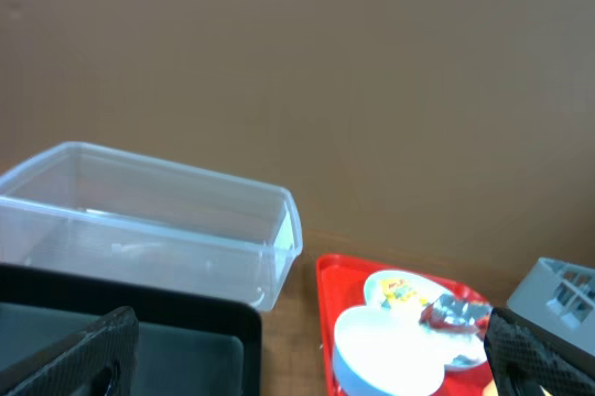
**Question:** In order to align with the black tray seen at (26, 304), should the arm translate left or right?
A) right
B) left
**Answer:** B)

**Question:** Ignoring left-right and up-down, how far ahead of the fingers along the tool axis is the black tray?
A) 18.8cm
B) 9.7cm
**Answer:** A)

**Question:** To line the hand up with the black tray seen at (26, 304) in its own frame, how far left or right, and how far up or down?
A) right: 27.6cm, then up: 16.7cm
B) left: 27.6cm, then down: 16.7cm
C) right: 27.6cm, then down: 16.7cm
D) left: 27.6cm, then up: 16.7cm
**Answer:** B)

